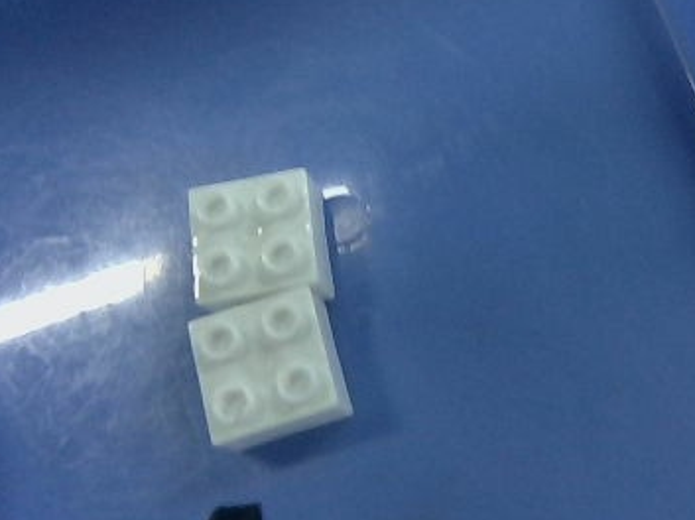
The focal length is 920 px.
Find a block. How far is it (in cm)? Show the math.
Location: (266, 365)
Edges: (202, 388), (334, 349)
Span in the image = √((334 - 202)² + (388 - 349)²) = 138 px
Real span ≈ 3.3 cm
Distance = focal length · real span / span in the image = 920 · 3.3 / 138 = 22.0 cm
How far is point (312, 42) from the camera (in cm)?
27.9
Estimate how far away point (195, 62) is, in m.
0.279
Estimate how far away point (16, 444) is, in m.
0.243
